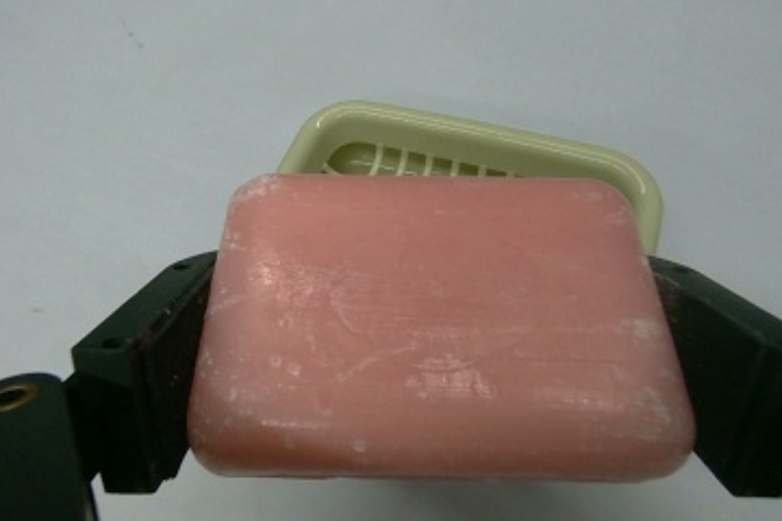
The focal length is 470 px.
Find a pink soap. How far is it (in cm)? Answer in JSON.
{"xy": [437, 341], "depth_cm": 6.9}
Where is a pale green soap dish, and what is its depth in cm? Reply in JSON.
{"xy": [363, 137], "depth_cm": 17.7}
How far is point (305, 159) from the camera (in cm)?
16.8
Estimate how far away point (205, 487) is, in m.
0.15
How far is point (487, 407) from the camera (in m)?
0.06
